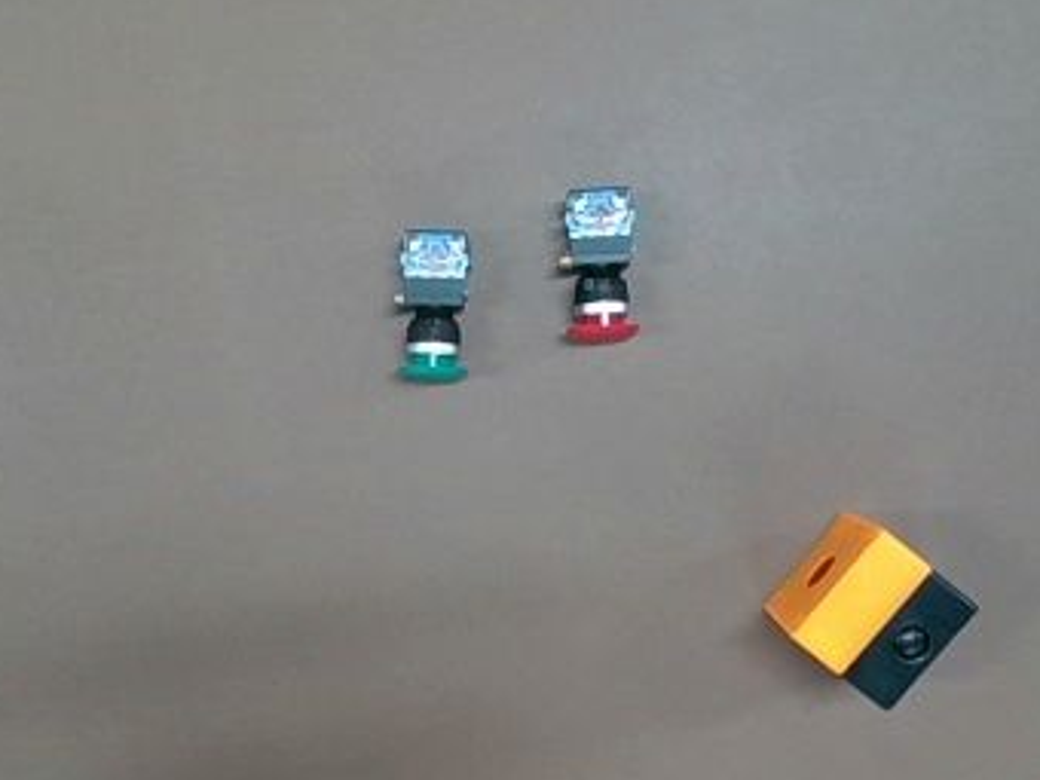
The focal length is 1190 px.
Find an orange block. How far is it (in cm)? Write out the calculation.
Location: (851, 582)
Edges: (802, 643), (890, 537)
Size in the image = √((890 - 802)² + (643 - 537)²) = 138 px
Real size ≈ 6.9 cm
Depth = focal length × real size / size in the image = 1190 × 6.9 / 138 = 59.5 cm
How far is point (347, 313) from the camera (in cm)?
66.5
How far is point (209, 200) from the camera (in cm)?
66.0
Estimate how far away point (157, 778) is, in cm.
70.6
